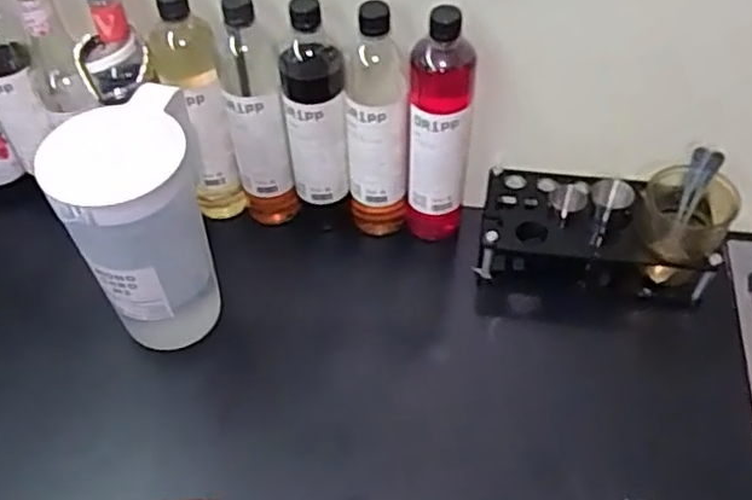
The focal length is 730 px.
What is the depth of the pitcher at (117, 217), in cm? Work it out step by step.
Edge pixels: (91, 109), (198, 342)
True size ~ 25.4 cm
Apparent size = sqrt((198 - 91)**2 + (342 - 109)**2) = 256 px
Depth = focal length * true size / apparent size = 730 * 25.4 / 256 = 72.4 cm
